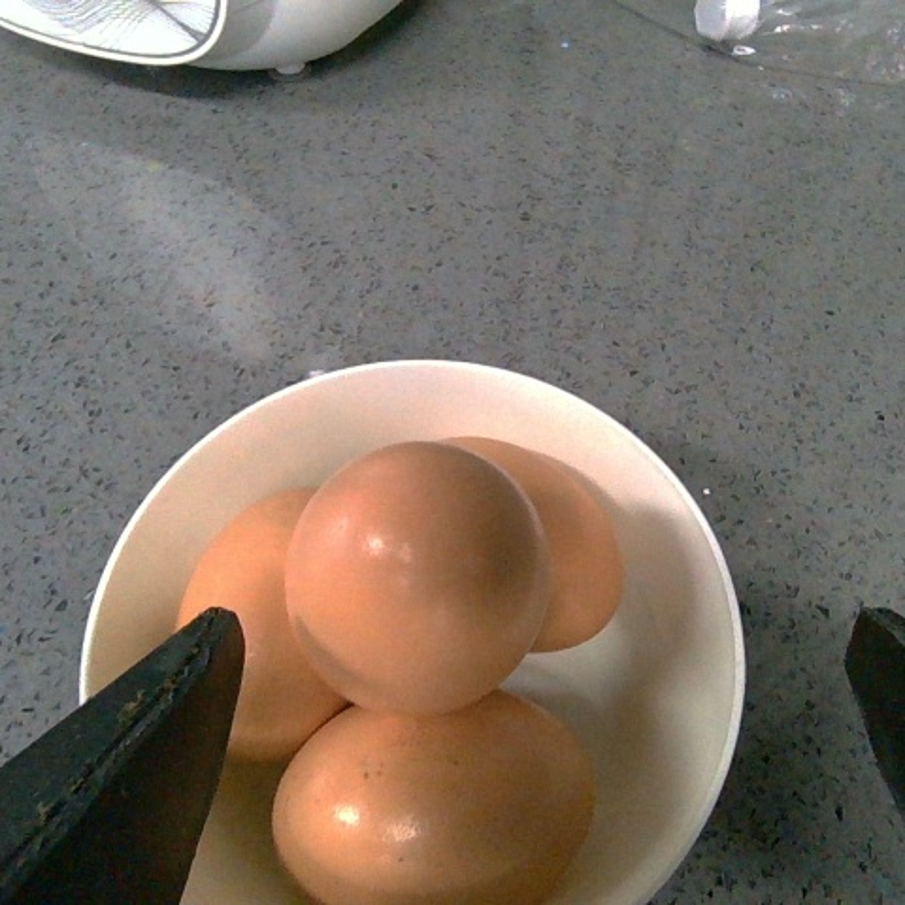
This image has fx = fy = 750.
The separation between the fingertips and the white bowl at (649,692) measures 6 centimetres.
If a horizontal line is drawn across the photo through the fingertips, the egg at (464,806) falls below it.
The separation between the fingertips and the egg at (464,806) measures 4 centimetres.
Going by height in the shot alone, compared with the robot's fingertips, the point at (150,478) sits higher.
